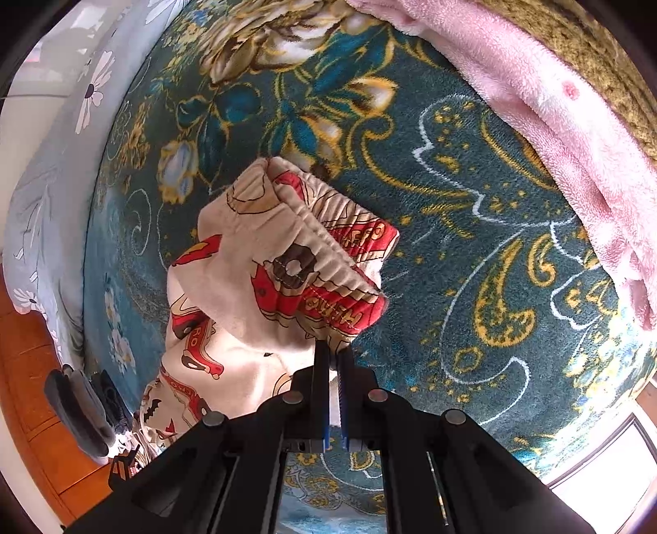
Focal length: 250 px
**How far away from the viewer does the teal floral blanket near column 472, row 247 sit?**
About 10.9 cm

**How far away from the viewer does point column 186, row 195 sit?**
About 17.6 cm

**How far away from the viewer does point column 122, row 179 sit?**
About 22.2 cm

